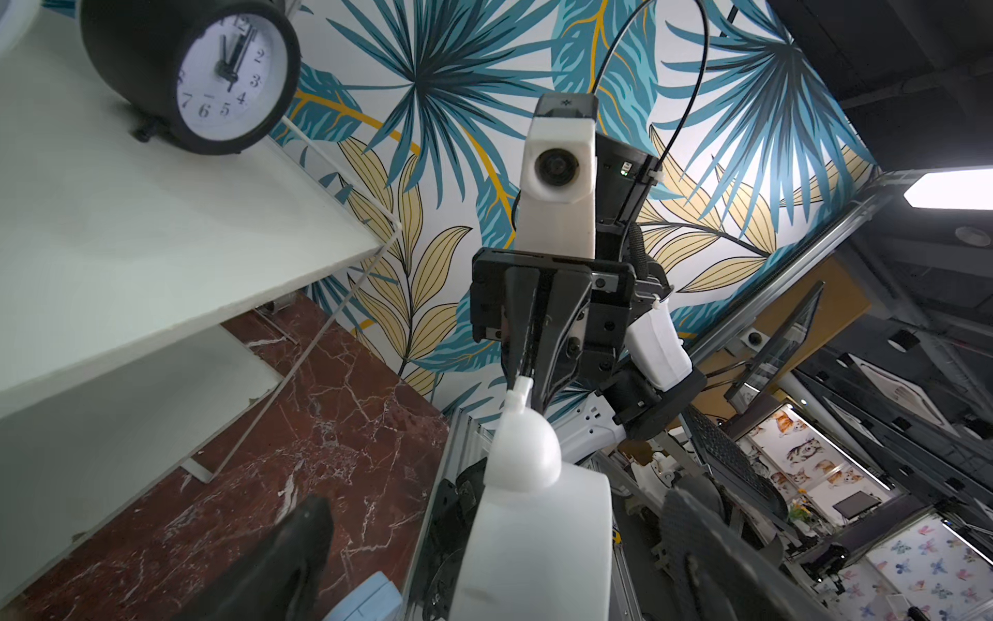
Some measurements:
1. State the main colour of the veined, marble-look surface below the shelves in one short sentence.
The marble-look surface is dark reddish-brown.
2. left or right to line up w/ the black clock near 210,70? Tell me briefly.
Going by the photo, left.
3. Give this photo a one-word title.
Robotics
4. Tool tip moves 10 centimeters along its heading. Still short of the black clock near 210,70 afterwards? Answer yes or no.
yes
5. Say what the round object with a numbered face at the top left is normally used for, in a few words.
Telling the time
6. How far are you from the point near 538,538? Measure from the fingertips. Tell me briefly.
I estimate 1.8 centimeters.
